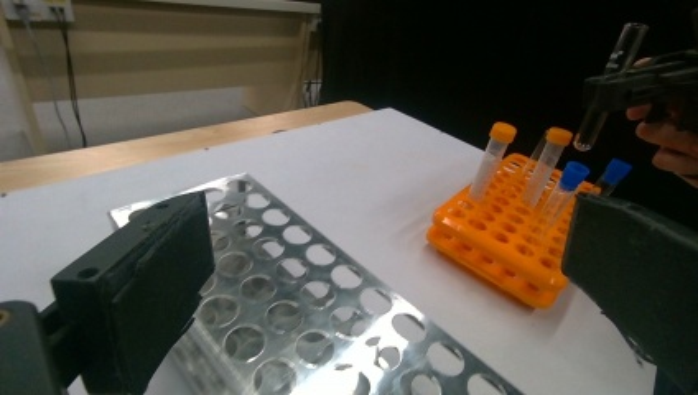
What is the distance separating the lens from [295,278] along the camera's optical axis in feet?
0.679

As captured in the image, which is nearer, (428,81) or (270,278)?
(270,278)

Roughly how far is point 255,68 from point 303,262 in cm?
171.2

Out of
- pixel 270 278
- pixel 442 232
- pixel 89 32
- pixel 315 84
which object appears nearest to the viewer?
pixel 270 278

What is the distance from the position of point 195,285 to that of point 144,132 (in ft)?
6.731

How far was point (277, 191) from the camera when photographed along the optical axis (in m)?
0.410

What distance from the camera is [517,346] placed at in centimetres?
28.5

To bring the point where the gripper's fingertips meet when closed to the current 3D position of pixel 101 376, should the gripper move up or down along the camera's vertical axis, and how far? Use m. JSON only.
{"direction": "down", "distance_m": 0.028}

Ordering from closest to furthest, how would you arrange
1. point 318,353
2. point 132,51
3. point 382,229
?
point 318,353
point 382,229
point 132,51

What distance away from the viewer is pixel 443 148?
23.36 inches

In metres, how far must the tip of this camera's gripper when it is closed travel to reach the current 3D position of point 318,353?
0.096

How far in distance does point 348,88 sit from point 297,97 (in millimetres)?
474

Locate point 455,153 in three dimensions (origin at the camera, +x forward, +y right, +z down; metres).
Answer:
(0.584, 0.174, -0.072)

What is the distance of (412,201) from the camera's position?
0.440 meters

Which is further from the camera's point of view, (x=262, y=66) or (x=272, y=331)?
(x=262, y=66)

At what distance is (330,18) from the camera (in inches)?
57.25

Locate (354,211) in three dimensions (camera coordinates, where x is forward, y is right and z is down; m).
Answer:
(0.404, 0.007, 0.016)

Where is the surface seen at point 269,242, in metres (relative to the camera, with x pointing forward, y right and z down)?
(0.229, -0.051, 0.029)

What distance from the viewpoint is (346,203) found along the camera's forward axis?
414 millimetres

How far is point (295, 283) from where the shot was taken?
0.204 meters

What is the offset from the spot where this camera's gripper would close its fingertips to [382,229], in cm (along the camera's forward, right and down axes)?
(27.2, 2.7, 3.2)

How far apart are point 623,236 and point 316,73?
1.957m

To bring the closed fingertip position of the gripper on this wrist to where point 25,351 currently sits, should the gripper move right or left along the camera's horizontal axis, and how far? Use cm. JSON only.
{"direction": "left", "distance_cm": 5.2}

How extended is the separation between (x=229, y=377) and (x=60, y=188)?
0.317 meters

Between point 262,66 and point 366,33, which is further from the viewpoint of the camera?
point 262,66

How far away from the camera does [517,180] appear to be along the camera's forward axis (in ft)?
1.413

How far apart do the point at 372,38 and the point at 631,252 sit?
155.2 centimetres
